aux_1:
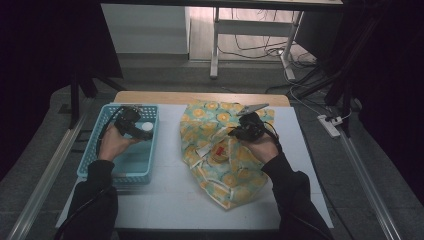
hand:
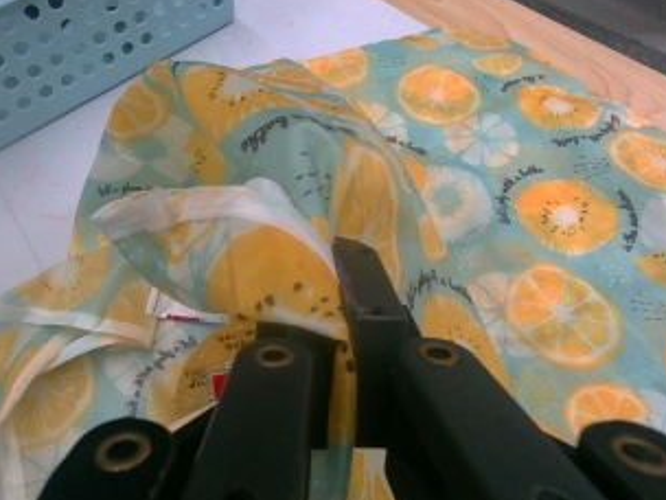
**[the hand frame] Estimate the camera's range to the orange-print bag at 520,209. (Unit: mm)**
About 259mm from the camera.

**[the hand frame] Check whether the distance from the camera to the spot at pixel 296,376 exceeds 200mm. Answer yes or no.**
no

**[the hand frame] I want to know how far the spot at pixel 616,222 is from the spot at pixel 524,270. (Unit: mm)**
Roughly 54mm.

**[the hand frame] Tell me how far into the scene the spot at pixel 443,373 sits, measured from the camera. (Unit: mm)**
Depth: 70mm.

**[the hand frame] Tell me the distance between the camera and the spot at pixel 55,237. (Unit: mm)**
Roughly 249mm from the viewpoint.

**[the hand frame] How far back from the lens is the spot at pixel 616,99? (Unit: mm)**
I'd say 338mm.

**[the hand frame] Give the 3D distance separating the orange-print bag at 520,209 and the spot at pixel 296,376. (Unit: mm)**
Close to 219mm.

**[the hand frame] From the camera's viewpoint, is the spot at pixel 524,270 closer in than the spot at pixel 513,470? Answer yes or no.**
no

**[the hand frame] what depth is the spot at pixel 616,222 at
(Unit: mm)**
About 251mm.

